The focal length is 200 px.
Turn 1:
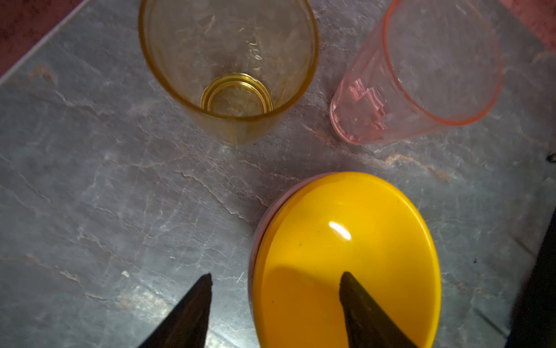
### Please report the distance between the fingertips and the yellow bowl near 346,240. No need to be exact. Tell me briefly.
Close to 8 centimetres.

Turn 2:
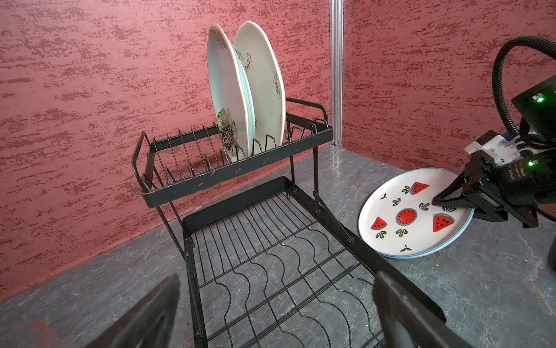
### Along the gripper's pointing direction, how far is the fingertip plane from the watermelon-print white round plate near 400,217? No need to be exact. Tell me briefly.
25 centimetres in the pointing direction.

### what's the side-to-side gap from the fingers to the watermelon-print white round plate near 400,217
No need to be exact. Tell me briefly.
Close to 26 centimetres right.

